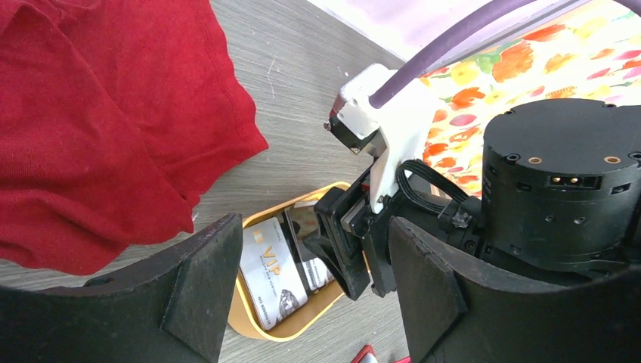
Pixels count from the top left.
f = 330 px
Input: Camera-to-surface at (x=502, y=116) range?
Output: Somewhere near 5.5 inches.
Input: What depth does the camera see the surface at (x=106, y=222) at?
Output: 7.8 inches or so.
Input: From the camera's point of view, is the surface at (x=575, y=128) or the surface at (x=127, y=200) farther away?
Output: The surface at (x=127, y=200), it's more distant.
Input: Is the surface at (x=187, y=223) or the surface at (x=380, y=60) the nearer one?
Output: Should be the surface at (x=187, y=223).
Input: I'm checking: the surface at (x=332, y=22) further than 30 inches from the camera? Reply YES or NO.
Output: NO
